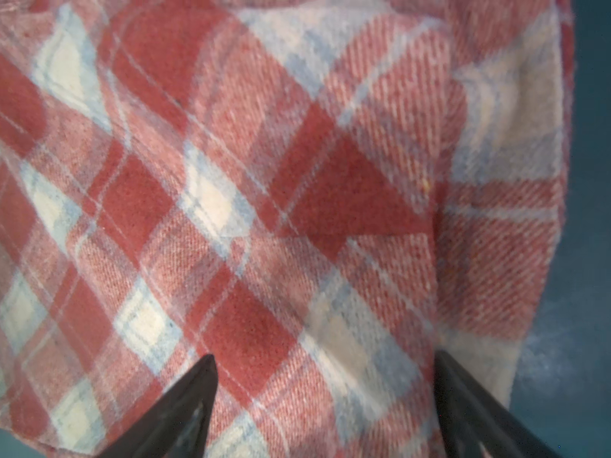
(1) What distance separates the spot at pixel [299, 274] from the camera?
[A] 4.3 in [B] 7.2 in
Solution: A
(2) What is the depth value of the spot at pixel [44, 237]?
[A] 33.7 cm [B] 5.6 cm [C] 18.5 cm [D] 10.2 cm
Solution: C
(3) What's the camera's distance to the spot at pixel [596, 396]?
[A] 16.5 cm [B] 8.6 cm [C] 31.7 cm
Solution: B
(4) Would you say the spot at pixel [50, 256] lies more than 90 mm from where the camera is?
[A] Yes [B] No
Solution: A
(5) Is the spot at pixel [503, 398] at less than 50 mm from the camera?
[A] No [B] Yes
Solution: A
